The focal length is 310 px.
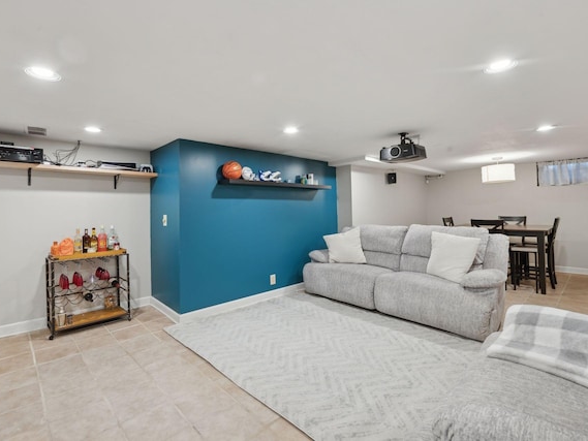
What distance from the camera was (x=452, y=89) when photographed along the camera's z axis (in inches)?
90.6

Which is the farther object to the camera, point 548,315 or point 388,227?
point 388,227

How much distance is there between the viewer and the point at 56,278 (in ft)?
11.1

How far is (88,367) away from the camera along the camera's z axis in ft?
8.17

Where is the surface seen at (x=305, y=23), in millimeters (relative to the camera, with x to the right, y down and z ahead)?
(50, -916, 1432)

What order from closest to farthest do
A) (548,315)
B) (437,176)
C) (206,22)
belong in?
(206,22) < (548,315) < (437,176)

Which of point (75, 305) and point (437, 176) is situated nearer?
point (75, 305)

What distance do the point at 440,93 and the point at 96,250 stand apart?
377cm

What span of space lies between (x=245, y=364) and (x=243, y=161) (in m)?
2.52

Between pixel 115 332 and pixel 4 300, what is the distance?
116 centimetres

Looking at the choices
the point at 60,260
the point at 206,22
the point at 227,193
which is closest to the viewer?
the point at 206,22

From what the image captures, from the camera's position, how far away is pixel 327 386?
7.27 ft

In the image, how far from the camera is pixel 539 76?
7.02 feet

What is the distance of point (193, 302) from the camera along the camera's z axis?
140 inches

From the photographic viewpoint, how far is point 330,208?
5361mm

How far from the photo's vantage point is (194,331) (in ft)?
10.5

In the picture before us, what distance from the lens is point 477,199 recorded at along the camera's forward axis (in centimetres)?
692

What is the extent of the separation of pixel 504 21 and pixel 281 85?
49.2 inches

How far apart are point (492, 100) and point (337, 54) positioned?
161 centimetres

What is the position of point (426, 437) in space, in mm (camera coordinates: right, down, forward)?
(714, 1177, 1700)

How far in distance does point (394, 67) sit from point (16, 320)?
4276 mm

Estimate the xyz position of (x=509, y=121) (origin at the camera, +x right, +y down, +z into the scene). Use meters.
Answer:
(2.18, -1.01, 3.21)

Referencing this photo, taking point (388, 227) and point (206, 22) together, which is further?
point (388, 227)
